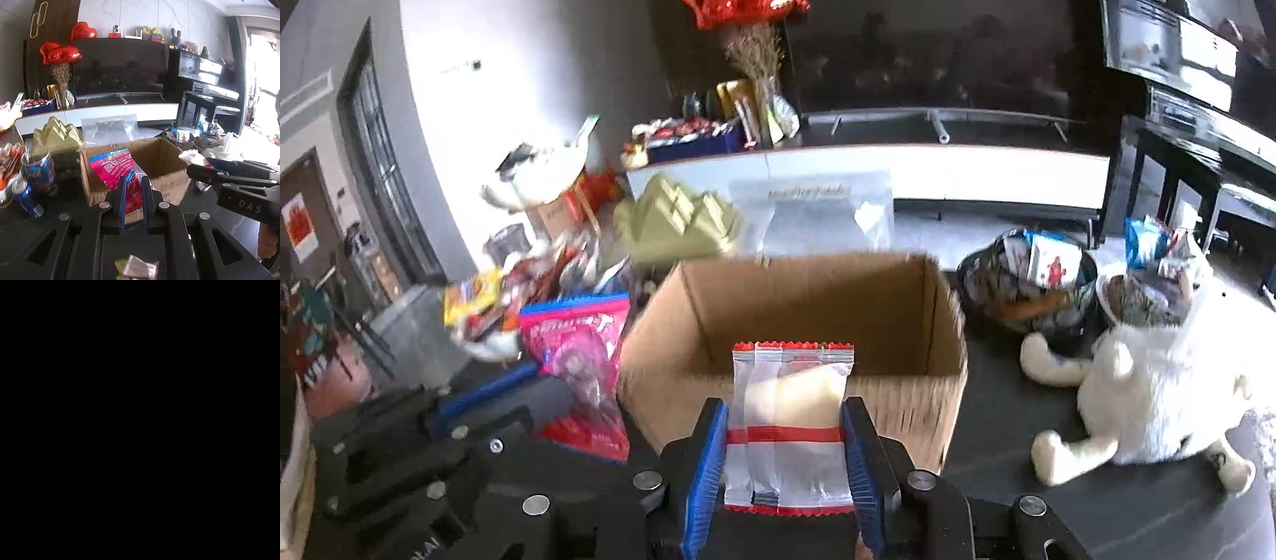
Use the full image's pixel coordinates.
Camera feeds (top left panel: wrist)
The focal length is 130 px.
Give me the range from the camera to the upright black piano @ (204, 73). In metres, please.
Approximately 1.616 metres.

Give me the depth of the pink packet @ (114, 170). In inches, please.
Estimated at 5.2 inches.

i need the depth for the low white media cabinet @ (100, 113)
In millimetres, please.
Close to 1295 millimetres.

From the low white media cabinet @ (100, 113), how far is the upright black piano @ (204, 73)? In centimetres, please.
Roughly 156.4 centimetres in a straight line.

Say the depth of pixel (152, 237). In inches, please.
10.1 inches or so.

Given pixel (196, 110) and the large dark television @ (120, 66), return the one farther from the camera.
Pixel (196, 110), it's more distant.

